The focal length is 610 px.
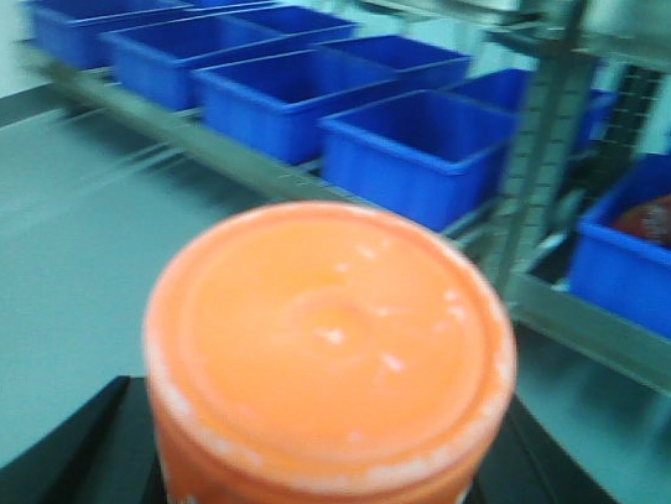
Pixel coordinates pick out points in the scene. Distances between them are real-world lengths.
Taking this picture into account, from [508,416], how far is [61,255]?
1850mm

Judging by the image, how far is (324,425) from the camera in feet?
0.252

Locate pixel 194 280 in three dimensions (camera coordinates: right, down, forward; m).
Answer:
(-0.021, 0.004, 0.091)

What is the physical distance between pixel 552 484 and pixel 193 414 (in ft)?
0.164

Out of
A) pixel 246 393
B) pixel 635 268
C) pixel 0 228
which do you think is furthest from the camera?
pixel 0 228

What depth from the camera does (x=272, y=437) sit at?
0.245 feet

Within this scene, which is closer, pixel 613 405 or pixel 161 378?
pixel 161 378

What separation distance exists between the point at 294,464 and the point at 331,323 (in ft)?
0.070

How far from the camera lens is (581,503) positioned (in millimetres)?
83

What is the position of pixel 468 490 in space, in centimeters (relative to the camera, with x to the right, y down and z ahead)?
(1.9, 3.5, 9.2)

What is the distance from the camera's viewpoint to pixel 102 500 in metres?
0.095

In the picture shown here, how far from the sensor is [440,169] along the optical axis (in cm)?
131.2

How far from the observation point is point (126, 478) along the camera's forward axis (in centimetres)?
10.1

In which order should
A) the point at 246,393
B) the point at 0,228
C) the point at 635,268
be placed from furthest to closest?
1. the point at 0,228
2. the point at 635,268
3. the point at 246,393

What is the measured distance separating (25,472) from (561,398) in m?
1.644

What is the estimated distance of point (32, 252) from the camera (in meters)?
1.732

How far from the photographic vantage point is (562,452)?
9.6 centimetres

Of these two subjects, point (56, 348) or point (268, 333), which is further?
point (56, 348)

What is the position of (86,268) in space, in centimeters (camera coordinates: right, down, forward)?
(-72.4, 4.7, 174.0)

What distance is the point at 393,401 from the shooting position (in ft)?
0.264

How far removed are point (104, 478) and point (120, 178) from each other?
7.292ft

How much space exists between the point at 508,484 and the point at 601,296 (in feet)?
4.243
